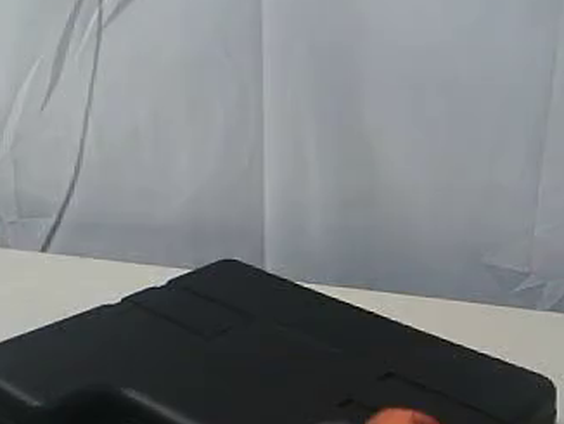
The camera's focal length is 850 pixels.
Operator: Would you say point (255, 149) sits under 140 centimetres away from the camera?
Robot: Yes.
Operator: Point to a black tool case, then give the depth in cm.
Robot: (251, 397), 42.8 centimetres
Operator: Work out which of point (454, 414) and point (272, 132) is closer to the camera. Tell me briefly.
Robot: Between point (454, 414) and point (272, 132), the lens is nearest to point (454, 414).
